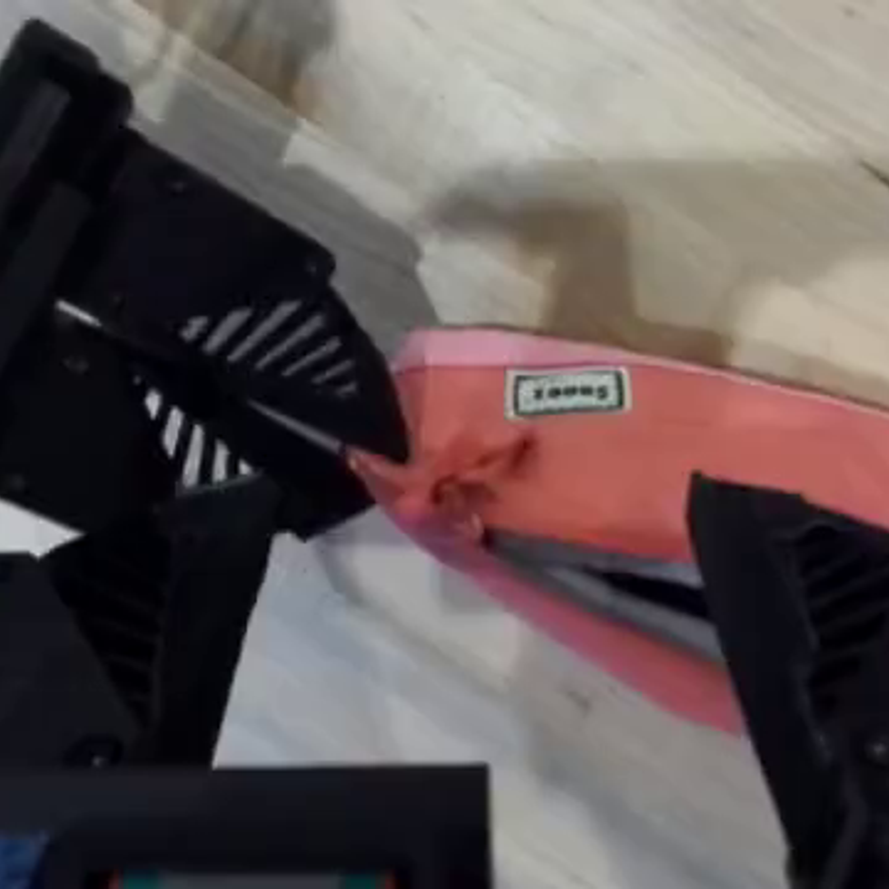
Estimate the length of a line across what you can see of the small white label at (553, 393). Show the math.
True size ≈ 3.6 cm
Edges: (506, 395), (627, 390)
Size in pixels = sqrt((627 - 506)^2 + (395 - 390)^2) = 121 px
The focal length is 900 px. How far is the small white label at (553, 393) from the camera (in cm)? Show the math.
Depth = focal length * true size / size in pixels = 900 * 3.6 / 121 = 26.8 cm
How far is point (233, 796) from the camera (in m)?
0.097
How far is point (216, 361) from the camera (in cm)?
21.6
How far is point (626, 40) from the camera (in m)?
0.294
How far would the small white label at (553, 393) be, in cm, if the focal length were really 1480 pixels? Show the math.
Depth = focal length * true size / size in pixels = 1480 * 3.6 / 121 = 44.0 cm
